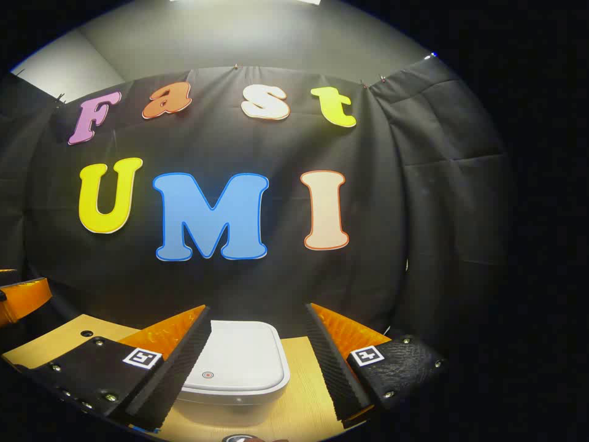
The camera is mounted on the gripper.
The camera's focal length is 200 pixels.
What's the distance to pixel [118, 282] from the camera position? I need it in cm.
I'd estimate 41.6 cm.

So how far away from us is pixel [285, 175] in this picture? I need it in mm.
Close to 608 mm.

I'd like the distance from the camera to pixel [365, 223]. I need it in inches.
Roughly 27.2 in from the viewpoint.

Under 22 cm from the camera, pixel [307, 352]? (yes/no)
No

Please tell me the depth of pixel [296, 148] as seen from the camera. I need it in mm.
The camera is 622 mm from pixel [296, 148].

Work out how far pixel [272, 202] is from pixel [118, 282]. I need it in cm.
Around 59.8 cm, point to point.

